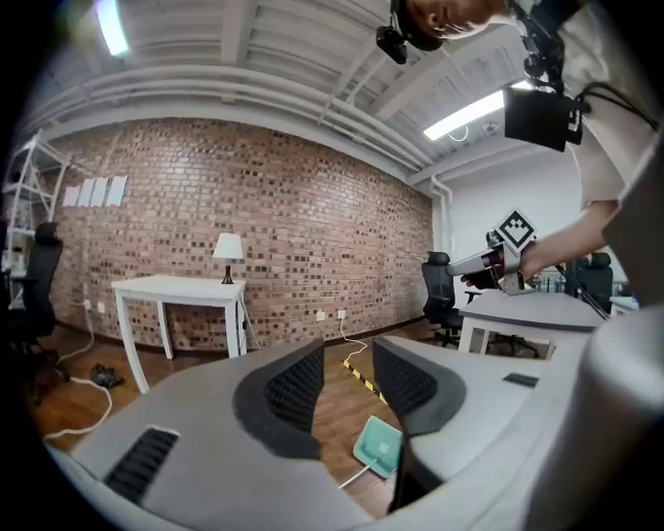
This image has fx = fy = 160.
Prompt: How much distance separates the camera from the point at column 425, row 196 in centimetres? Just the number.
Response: 255

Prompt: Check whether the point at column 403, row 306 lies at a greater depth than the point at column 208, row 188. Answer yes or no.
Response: Yes

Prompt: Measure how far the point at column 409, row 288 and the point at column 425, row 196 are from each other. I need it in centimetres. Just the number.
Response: 174

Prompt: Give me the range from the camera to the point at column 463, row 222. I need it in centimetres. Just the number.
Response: 208

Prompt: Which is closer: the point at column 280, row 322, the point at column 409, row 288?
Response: point at column 280, row 322

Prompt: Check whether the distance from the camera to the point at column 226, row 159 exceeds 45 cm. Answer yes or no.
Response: Yes

